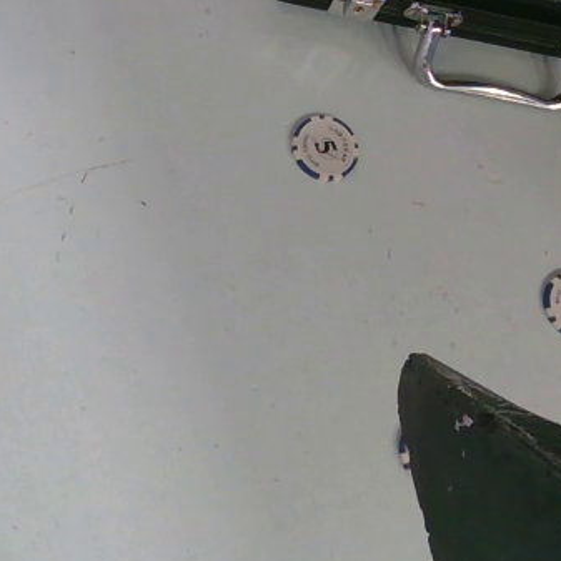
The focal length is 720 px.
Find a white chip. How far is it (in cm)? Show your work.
Pixel: (325, 140)
Edges: (300, 122), (349, 172)
Apparent size = √((349 − 300)² + (172 − 122)²) = 70 px
Physical size ≈ 4.0 cm
Depth = focal length × physical size / apparent size = 720 × 4.0 / 70 = 41.1 cm
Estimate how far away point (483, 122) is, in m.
0.440
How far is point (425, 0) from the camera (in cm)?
40.7
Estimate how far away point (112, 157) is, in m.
0.391
